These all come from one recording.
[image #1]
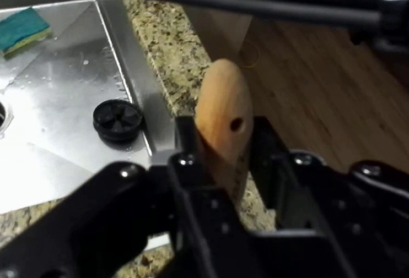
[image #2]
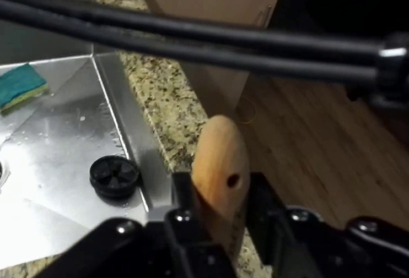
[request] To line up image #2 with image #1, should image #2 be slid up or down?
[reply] Up.
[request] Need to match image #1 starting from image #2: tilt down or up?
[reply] Down.
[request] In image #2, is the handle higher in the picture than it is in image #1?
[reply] No.
